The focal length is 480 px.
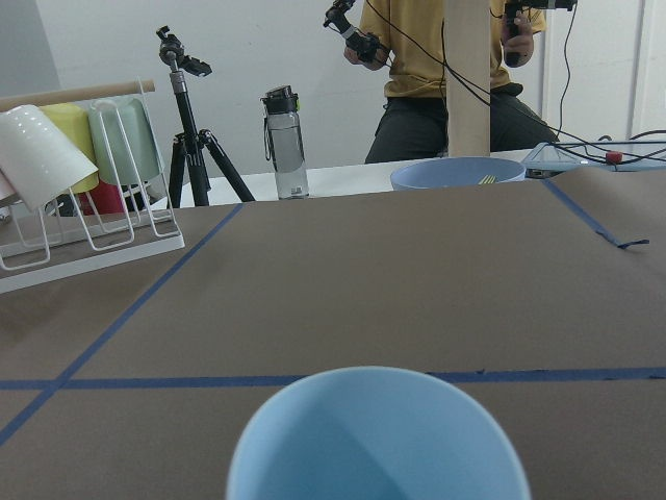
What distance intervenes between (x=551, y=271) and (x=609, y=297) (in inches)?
2.09

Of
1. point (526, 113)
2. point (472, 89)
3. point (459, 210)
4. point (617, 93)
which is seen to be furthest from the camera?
point (617, 93)

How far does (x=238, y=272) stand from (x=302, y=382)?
0.925 feet

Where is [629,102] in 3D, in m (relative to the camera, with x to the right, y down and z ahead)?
(1.403, -0.713, 2.289)

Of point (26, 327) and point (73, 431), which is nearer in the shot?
point (73, 431)

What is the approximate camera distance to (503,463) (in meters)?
0.16

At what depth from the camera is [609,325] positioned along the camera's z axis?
0.30 meters

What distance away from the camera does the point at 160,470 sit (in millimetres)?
237

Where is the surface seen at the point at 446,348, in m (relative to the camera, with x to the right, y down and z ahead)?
(0.071, 0.060, 0.302)

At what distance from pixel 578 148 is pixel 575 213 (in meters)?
0.65

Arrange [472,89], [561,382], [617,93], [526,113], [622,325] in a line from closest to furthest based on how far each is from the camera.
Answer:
[561,382]
[622,325]
[472,89]
[526,113]
[617,93]

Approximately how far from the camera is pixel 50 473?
0.24 meters

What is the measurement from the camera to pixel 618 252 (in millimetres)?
399

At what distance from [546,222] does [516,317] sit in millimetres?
190

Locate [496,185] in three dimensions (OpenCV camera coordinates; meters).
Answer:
(0.205, -0.084, 0.609)

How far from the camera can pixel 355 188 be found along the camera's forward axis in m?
1.08

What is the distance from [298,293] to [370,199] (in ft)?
0.84

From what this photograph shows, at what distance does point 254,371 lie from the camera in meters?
0.30

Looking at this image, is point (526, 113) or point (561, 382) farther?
point (526, 113)

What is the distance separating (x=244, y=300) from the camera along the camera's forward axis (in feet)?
1.31

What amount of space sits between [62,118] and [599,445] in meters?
0.53

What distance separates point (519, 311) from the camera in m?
0.33

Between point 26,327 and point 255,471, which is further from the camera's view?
point 26,327
